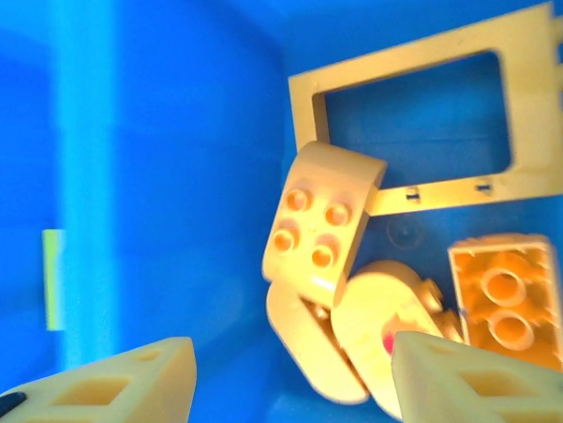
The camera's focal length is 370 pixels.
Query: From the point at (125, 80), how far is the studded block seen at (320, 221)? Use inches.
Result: About 3.1 in
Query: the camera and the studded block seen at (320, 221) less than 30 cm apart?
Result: Yep
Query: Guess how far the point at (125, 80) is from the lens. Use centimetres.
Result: About 10.2 cm
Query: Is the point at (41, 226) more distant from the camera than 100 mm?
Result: Yep
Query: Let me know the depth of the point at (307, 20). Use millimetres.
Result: About 179 mm
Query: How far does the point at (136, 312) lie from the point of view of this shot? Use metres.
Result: About 0.107 m
